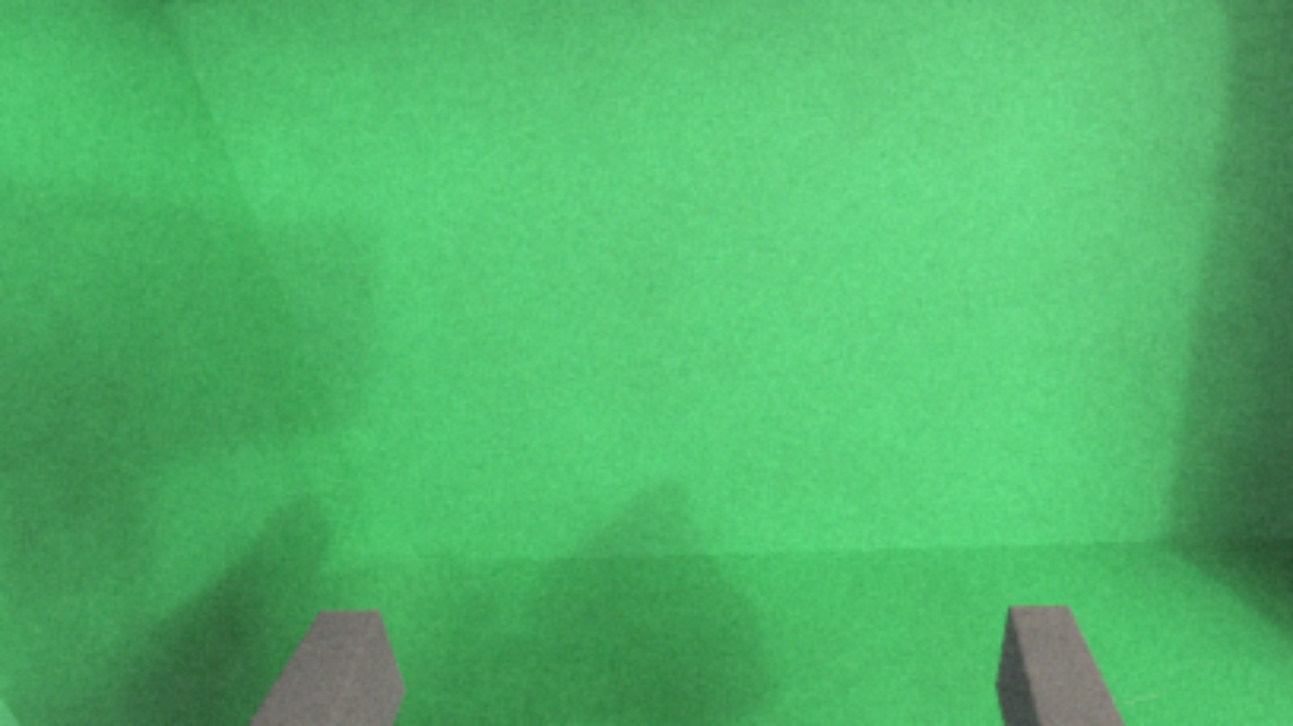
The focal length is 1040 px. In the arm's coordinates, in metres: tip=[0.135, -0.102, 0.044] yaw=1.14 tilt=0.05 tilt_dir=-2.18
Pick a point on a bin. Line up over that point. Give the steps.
Bin: at (803, 220)
Spot straight below the gripper: (750, 265)
Gap right in the image ≈ 0.010 m
Gap up in the image ≈ 0.010 m
Image right, in the arm's axes = (cos(yaw), sin(yaw)) = (cos(1.14), sin(1.14)) = (0.418, 0.909)
Image up, in the arm's axes = (-sin(yaw), cos(yaw)) = (-0.909, 0.418)
Move = gap right × image right + gap up × image up = 0.010 × (0.418, 0.909) + 0.010 × (-0.909, 0.418) = (-0.005, 0.013) m
New position = tip + move = (0.135, -0.102) + (-0.005, 0.013) = (0.130, -0.089) m
Length of the move = √((-0.005)² + 0.013²) = 0.014 m
Lined up already (within 0.02 m)? 0.014 < 0.02, so yes
